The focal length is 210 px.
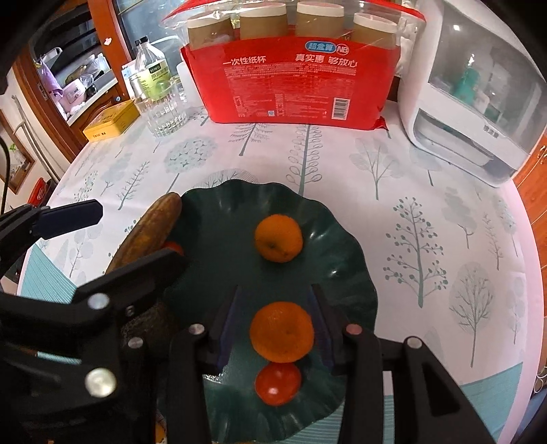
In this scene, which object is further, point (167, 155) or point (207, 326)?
point (167, 155)

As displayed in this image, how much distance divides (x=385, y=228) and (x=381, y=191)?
5.1 centimetres

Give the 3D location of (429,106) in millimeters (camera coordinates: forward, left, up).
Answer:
(179, -206, 171)

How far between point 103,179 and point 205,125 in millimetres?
218

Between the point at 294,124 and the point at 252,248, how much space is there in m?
0.21

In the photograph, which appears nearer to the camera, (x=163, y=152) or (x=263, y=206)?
(x=263, y=206)

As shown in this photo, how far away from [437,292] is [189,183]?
31.8 cm

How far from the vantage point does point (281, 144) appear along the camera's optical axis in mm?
269

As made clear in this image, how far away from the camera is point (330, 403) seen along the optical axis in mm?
112

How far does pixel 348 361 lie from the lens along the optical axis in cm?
6.3

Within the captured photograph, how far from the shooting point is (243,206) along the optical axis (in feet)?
0.67

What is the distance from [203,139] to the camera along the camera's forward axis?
291 millimetres

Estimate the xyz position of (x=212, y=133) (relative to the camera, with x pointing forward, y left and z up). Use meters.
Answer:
(0.296, 0.100, 0.162)

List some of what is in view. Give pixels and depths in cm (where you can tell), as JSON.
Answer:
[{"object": "yellow box", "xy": [109, 119]}, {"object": "white appliance", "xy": [479, 102]}, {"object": "orange tangerine", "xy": [279, 237], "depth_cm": 17.0}, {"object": "brown overripe banana", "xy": [150, 229], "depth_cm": 15.4}, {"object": "clear glass", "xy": [164, 109]}, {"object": "red tomato", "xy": [279, 382], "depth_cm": 12.0}]

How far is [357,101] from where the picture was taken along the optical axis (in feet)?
0.74

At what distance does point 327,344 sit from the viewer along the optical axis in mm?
73

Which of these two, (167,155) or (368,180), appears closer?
(368,180)

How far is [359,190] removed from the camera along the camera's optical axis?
225 mm
